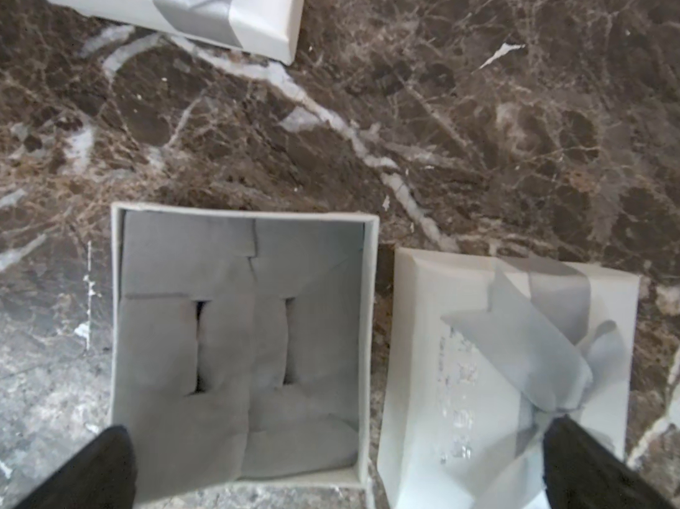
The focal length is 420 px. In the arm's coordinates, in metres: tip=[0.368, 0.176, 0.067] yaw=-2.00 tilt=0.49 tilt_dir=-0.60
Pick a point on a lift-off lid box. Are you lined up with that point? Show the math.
Lift-off lid box: pixel (240, 347)
Spot straight below the gripper: (330, 396)
Error right in the picture ≈ -0.025 m
Error up in the picture ≈ 0.016 m
Picture right, in the arm's axes = (cos(yaw), sin(yaw)) = (cos(-2.00), sin(-2.00)) = (-0.416, -0.909)
Picture up, in the arm's axes = (-sin(yaw), cos(yaw)) = (0.909, -0.416)
Move = error right × picture right + error up × picture up = -0.025 × (-0.416, -0.909) + 0.016 × (0.909, -0.416) = (0.025, 0.016) m
Target = tip + move = (0.368, 0.176) + (0.025, 0.016) = (0.393, 0.192) m
Distance to move = √(0.025² + 0.016²) = 0.030 m
Lined up (within 0.02 m)? 0.030 ≥ 0.02, so no
